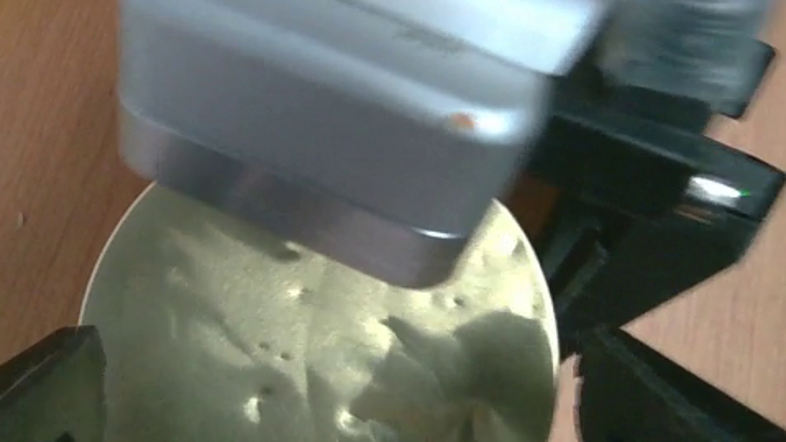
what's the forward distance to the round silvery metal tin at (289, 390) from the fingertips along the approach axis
7 millimetres.
